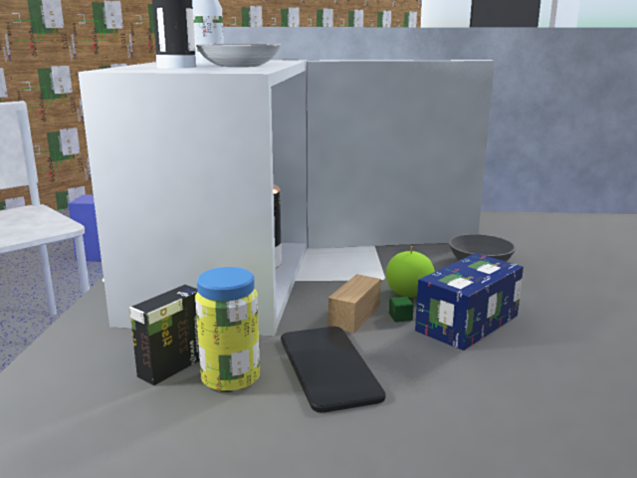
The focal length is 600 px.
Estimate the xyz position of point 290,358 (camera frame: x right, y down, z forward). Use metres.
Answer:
(-0.032, 0.132, 0.672)

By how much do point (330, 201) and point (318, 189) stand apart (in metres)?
0.030

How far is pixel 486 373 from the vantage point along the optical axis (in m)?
0.654

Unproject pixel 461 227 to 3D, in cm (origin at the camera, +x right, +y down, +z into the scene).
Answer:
(24.6, -2.0, 104.2)

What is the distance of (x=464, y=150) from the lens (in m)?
0.998

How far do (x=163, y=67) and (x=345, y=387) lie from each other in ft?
1.433

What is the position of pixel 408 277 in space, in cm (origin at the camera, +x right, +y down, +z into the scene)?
(12.0, 5.1, 80.7)

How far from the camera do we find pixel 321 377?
0.630 m

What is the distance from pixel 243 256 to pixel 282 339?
0.353ft

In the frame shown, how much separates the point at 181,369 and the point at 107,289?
0.157 meters

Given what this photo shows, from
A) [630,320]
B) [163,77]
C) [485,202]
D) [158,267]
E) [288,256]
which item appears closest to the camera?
[163,77]

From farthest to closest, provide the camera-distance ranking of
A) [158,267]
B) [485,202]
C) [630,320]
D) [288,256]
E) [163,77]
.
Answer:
1. [485,202]
2. [288,256]
3. [630,320]
4. [158,267]
5. [163,77]

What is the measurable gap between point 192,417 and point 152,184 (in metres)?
0.266

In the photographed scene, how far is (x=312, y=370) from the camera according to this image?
2.110ft

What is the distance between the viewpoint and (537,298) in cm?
83.9

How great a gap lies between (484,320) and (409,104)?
0.398 meters

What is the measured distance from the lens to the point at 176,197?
689mm

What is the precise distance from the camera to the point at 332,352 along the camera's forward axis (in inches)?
26.82

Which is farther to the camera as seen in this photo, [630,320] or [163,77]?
[630,320]

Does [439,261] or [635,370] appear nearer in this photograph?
[635,370]

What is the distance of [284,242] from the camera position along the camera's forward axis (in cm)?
101.4

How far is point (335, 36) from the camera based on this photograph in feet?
4.434

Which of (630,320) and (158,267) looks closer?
(158,267)
